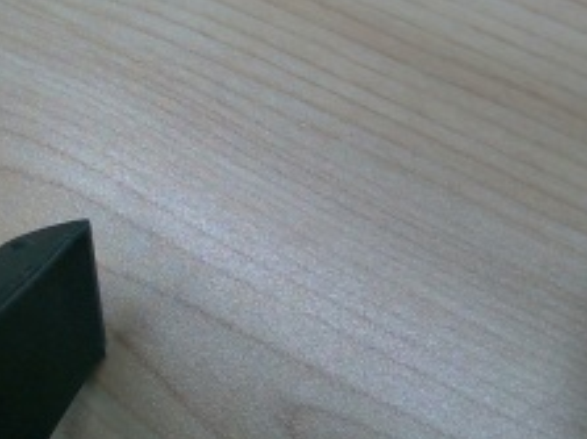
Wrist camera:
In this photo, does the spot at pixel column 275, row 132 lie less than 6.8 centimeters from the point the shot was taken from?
nope
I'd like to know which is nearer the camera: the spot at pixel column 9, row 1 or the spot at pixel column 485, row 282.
the spot at pixel column 485, row 282
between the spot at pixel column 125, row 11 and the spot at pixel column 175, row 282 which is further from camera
the spot at pixel column 125, row 11
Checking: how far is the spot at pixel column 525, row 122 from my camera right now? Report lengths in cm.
11.4 centimeters
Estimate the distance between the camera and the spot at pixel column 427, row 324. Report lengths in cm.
9.9 centimeters
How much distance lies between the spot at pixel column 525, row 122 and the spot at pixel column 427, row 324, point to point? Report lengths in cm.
4.8 centimeters
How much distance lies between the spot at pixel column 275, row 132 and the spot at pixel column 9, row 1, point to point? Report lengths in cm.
7.4 centimeters
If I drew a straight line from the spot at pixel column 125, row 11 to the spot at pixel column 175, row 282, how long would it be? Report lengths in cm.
6.8 centimeters
